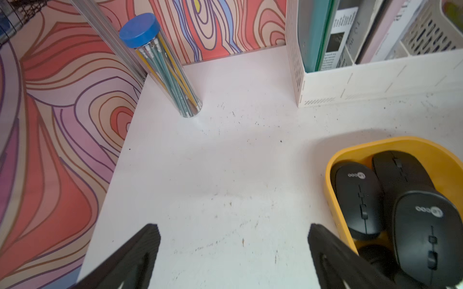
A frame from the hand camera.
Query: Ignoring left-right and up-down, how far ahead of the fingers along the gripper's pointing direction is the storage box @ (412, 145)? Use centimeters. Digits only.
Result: 14.4
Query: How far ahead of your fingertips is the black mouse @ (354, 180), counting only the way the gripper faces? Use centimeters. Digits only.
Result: 12.0
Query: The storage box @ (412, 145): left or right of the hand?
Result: right
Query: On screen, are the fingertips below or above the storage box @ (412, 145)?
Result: below
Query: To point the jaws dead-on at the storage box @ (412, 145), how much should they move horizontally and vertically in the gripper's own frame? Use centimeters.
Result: 26.2 right, 2.1 down
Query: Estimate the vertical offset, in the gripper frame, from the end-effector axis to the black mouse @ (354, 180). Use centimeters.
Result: 6.1 down
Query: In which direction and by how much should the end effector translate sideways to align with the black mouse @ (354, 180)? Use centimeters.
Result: 17.5 right
